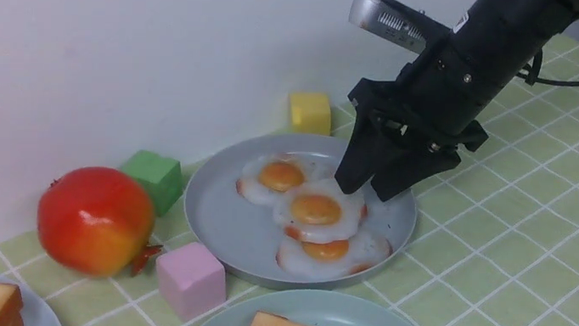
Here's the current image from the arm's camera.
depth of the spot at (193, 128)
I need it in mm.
Somewhere near 691 mm.

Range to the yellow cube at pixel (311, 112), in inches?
Approximately 28.5 in.

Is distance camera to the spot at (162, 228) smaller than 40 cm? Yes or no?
no

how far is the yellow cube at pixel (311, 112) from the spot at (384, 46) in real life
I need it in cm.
That's roughly 12.3 cm.

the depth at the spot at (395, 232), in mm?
Roughly 648 mm.

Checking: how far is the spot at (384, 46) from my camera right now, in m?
0.789 m from the camera.

